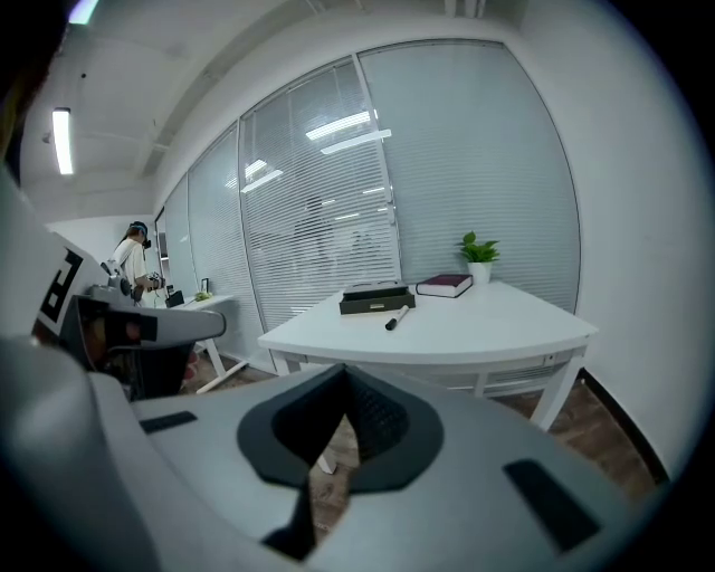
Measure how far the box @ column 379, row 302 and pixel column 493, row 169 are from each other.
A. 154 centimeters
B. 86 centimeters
B.
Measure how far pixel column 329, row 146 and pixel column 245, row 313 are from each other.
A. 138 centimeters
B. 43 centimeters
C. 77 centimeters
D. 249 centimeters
A.
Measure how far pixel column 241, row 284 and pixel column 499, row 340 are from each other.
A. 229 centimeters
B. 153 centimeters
B.
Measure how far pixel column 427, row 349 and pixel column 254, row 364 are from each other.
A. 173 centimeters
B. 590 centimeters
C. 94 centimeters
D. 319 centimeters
A.
